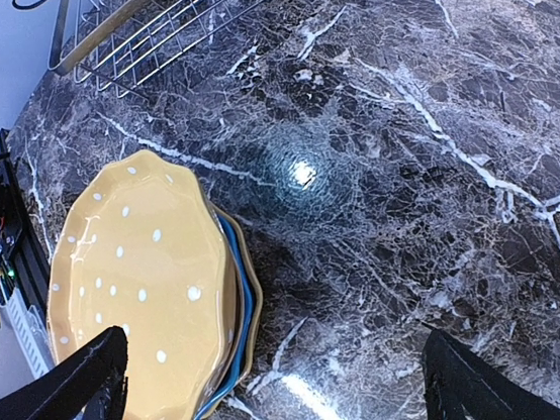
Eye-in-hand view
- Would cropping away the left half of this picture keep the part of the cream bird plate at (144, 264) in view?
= no
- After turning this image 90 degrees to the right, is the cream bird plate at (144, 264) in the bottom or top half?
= top
